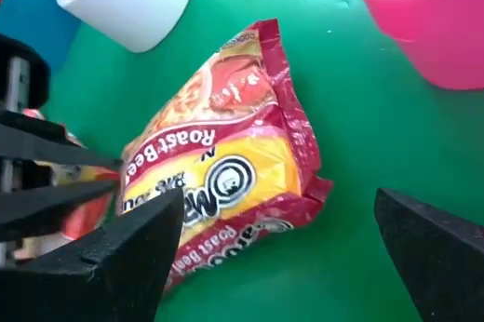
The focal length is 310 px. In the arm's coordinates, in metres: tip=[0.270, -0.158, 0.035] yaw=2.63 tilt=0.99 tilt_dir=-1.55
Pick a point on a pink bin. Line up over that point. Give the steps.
Pink bin: pixel (474, 33)
Spot straight below the gripper: (305, 213)
Error right in the picture ~ 0.068 m
Error up in the picture ~ 0.038 m
Picture right, in the arm's axes = (cos(yaw), sin(yaw)) = (cos(2.63), sin(2.63)) = (-0.872, 0.490)
Picture up, in the arm's axes = (-sin(yaw), cos(yaw)) = (-0.490, -0.872)
Move = error right * picture right + error up * picture up = 0.068 * (-0.872, 0.490) + 0.038 * (-0.490, -0.872) = (-0.078, 0.000) m
New position = tip + move = (0.270, -0.158) + (-0.078, 0.000) = (0.192, -0.158) m
Distance to move = sqrt((-0.078)**2 + 0.000**2) = 0.078 m
Lined up already (within 0.02 m)? 0.078 >= 0.02, so no
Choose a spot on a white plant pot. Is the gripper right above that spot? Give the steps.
White plant pot: pixel (134, 13)
Spot straight below the gripper: (305, 213)
Error right in the picture ~ -0.132 m
Error up in the picture ~ 0.185 m
Picture right, in the arm's axes = (cos(yaw), sin(yaw)) = (cos(2.63), sin(2.63)) = (-0.872, 0.490)
Picture up, in the arm's axes = (-sin(yaw), cos(yaw)) = (-0.490, -0.872)
Move = error right * picture right + error up * picture up = -0.132 * (-0.872, 0.490) + 0.185 * (-0.490, -0.872) = (0.024, -0.226) m
New position = tip + move = (0.270, -0.158) + (0.024, -0.226) = (0.294, -0.384) m
Distance to move = sqrt(0.024**2 + (-0.226)**2) = 0.227 m
Lined up (within 0.02 m)? 0.227 >= 0.02, so no
